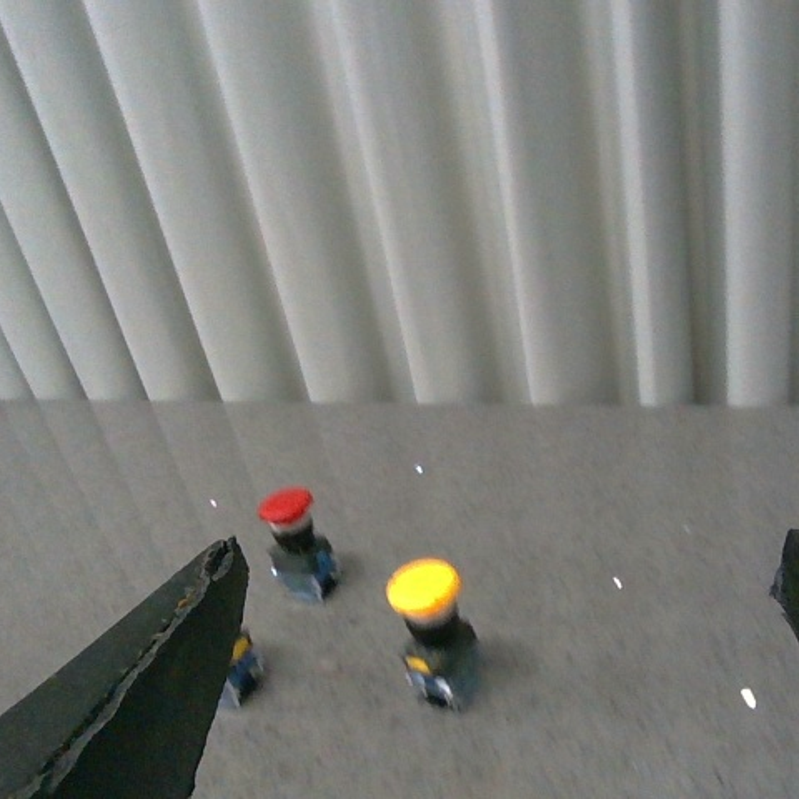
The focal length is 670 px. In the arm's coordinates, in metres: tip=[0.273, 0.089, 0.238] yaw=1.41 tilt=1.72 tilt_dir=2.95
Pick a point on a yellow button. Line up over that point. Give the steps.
Yellow button: at (435, 630)
Spot straight below the gripper: below the picture
Error right in the picture ≈ -0.045 m
Error up in the picture ≈ 0.190 m
Picture right, in the arm's axes = (cos(yaw), sin(yaw)) = (cos(1.41), sin(1.41)) = (0.160, 0.987)
Picture up, in the arm's axes = (-sin(yaw), cos(yaw)) = (-0.987, 0.160)
Move = error right × picture right + error up × picture up = -0.045 × (0.160, 0.987) + 0.190 × (-0.987, 0.160) = (-0.195, -0.014) m
Goal = tip + move = (0.273, 0.089) + (-0.195, -0.014) = (0.078, 0.075) m
Length of the move = √((-0.195)² + (-0.014)²) = 0.196 m
Lined up to begin with (within 0.02 m)? 0.196 ≥ 0.02, so no
